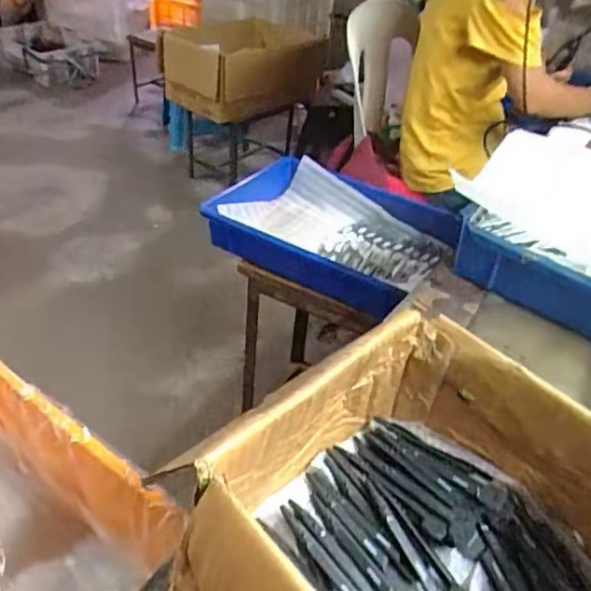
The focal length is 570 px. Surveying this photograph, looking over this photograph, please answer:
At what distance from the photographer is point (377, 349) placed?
0.39m

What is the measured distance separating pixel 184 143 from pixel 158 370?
128.6 cm

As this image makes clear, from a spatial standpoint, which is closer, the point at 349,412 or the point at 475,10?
the point at 349,412

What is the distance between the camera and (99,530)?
700 mm

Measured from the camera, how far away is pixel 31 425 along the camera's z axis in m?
0.70

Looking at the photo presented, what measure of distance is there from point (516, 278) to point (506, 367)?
30.6cm

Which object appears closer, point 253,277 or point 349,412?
point 349,412

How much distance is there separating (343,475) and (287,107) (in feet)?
6.63

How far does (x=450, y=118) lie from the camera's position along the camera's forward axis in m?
1.28

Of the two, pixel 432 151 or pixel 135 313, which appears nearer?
pixel 432 151

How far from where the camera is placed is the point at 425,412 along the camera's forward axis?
0.46 metres

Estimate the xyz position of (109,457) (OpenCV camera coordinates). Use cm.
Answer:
(-20.2, 17.6, 61.9)

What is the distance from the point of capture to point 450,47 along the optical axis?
46.33 inches

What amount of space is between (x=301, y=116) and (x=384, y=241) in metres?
1.57

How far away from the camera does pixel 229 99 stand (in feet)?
6.33

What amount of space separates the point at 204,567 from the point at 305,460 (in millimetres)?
141

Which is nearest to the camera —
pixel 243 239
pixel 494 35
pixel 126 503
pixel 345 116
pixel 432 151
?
pixel 126 503

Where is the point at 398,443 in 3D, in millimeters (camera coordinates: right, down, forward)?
(80, 115, 443)

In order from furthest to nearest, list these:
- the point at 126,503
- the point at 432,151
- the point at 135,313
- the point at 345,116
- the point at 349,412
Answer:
the point at 345,116, the point at 135,313, the point at 432,151, the point at 126,503, the point at 349,412

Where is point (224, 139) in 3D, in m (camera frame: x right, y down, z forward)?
(-0.313, -0.685, 2.499)

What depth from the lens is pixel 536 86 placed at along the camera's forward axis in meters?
1.13

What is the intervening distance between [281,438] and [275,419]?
0.094 ft

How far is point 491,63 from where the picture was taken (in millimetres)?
1181
